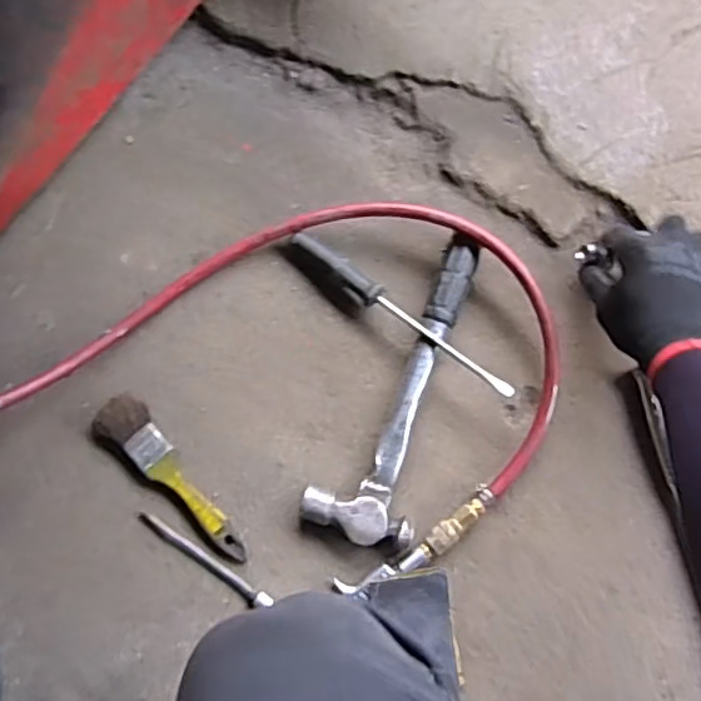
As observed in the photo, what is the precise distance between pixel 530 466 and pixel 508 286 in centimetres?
16.7

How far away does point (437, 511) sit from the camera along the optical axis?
0.625m

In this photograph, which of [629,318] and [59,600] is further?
[59,600]

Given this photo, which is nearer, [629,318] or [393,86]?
[629,318]

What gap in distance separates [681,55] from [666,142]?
86 millimetres

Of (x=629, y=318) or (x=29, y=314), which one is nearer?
(x=629, y=318)

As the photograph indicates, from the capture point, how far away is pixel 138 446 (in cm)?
62.6

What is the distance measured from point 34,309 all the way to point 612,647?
0.608m

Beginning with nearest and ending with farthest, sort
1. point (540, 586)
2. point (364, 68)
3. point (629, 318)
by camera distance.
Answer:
1. point (629, 318)
2. point (540, 586)
3. point (364, 68)

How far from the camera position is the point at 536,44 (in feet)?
2.196

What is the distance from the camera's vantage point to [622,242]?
57.9 centimetres

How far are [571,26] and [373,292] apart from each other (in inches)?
12.65

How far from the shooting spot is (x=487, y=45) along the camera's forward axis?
2.212 ft

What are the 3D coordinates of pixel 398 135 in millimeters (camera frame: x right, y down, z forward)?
(47, -211, 686)

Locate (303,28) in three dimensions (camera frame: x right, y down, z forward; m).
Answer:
(-0.046, -0.316, 0.686)

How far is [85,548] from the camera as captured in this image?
2.089 ft

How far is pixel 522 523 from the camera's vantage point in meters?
0.623

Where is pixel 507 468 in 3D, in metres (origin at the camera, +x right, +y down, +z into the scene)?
(0.140, 0.105, 0.623)

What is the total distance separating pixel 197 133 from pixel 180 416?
0.277 metres

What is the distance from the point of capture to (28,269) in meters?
0.666

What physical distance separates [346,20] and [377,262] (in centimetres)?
24.0

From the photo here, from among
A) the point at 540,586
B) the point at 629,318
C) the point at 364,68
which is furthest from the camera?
the point at 364,68

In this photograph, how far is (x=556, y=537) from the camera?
2.037 ft
